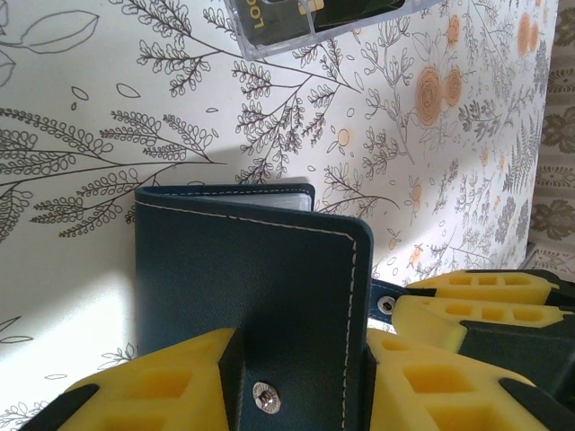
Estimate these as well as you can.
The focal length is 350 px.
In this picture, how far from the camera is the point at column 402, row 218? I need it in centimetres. 23.8 cm
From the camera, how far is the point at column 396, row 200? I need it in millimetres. 229 mm
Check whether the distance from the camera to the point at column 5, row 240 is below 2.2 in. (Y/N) N
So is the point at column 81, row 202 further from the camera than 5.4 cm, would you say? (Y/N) Y
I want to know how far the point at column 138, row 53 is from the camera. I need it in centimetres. 10.5 cm
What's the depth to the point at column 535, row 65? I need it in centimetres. 41.0 cm
